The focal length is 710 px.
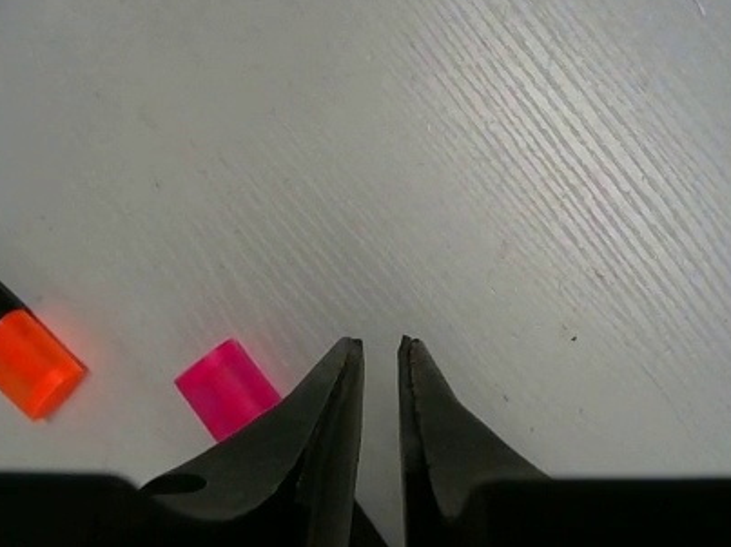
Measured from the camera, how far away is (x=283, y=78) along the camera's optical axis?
0.839 feet

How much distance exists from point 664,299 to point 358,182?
0.113 metres

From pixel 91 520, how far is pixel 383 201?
0.219m

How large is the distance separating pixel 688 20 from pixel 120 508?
0.249 metres

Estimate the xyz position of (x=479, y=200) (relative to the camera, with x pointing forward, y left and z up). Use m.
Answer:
(0.244, -0.040, 0.025)

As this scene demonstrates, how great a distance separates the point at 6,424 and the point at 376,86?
7.38 inches

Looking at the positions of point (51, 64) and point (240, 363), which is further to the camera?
point (51, 64)

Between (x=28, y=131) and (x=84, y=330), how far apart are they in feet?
0.255

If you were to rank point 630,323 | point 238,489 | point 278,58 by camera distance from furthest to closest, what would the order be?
1. point 278,58
2. point 630,323
3. point 238,489

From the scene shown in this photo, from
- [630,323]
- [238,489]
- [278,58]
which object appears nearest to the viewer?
[238,489]

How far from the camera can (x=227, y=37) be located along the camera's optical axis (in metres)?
0.259

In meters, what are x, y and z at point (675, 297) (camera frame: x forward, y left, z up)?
(0.233, -0.105, -0.008)

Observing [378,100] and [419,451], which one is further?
[378,100]

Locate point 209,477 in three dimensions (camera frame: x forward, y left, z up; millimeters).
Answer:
(78, 17, -22)

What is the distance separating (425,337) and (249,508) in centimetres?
18.7

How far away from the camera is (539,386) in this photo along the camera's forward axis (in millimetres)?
241

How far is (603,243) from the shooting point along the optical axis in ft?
0.777

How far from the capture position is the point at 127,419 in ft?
0.874

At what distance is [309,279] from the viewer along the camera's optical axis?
254mm

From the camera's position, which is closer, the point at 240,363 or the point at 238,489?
the point at 238,489

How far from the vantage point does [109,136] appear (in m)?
0.267

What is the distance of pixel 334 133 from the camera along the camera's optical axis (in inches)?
9.94

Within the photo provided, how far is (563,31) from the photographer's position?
0.239 metres
